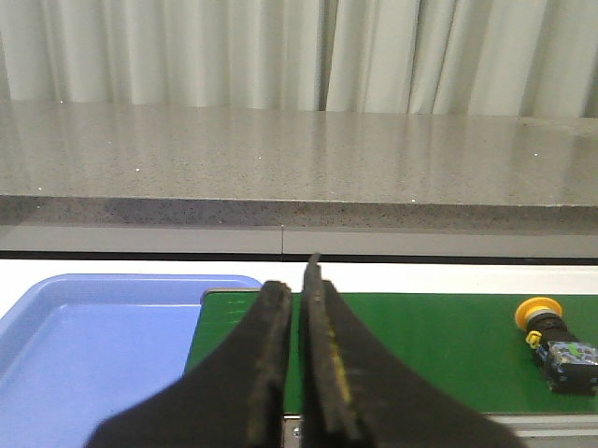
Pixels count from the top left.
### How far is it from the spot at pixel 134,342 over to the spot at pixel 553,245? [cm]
about 56.0 cm

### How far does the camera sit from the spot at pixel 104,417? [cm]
about 38.6 cm

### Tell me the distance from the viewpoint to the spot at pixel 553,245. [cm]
about 64.8 cm

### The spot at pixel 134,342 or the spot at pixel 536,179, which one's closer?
the spot at pixel 134,342

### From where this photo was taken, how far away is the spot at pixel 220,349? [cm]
about 8.1 cm

